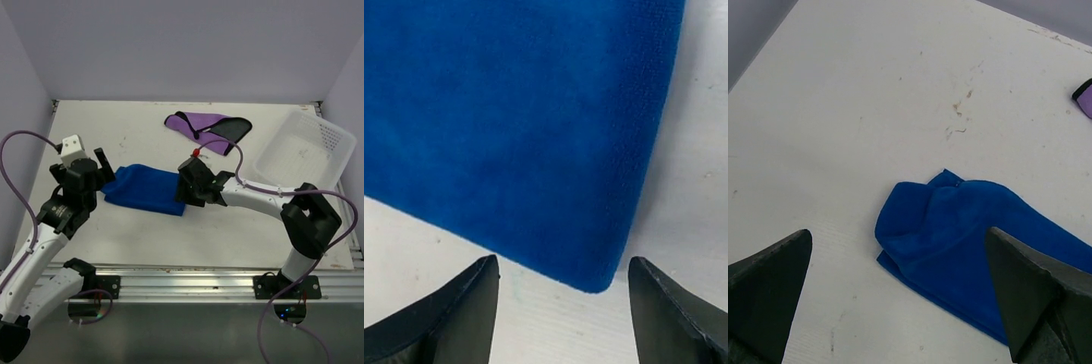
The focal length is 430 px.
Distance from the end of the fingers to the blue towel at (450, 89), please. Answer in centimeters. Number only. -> 9.9
